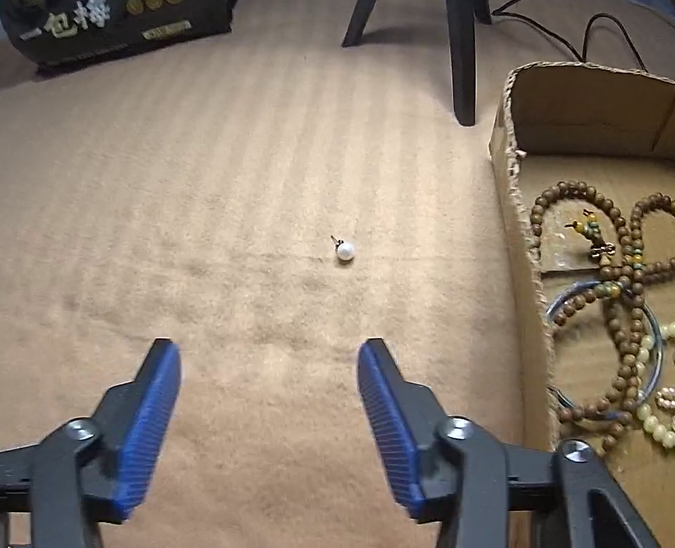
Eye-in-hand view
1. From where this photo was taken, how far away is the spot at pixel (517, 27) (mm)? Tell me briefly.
Looks like 292 millimetres.
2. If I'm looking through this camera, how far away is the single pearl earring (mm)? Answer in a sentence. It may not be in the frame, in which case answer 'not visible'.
That's 213 millimetres.
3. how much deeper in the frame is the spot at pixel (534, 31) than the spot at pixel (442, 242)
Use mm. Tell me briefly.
Something like 74 millimetres.
